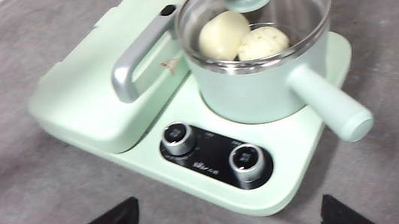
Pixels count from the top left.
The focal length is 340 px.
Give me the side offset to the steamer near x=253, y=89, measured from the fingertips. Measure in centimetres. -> right by 2.3 centimetres
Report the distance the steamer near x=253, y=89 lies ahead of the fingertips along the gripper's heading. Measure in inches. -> 8.2 inches
